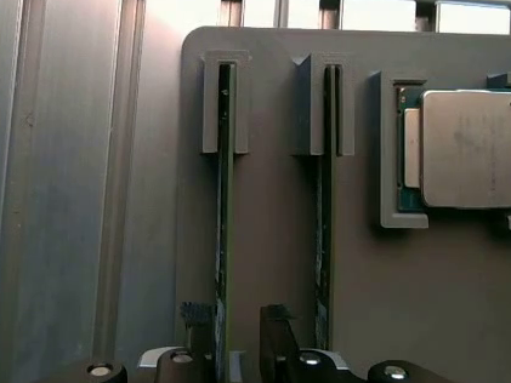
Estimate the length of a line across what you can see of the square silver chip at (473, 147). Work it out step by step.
Actual size ≈ 4.2 cm
Endpoints: (472, 207), (474, 91)
Apparent size = √((474 − 472)² + (207 − 91)²) = 116 px
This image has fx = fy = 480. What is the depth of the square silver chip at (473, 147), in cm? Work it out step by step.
Depth = focal length × actual size / apparent size = 480 × 4.2 / 116 = 17.4 cm
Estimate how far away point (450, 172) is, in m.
0.170
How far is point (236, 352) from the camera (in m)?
0.177
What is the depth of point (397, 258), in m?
0.182
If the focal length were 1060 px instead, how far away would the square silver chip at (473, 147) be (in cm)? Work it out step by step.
Depth = focal length × actual size / apparent size = 1060 × 4.2 / 116 = 38.4 cm
